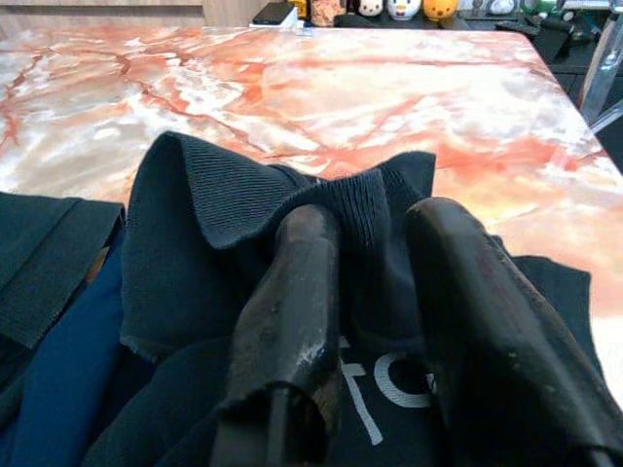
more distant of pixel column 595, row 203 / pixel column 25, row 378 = pixel column 595, row 203
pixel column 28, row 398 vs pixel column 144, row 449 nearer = pixel column 144, row 449
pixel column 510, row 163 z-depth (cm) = 30
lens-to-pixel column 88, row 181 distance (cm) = 29
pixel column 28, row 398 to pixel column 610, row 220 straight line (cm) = 31
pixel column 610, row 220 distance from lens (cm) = 24
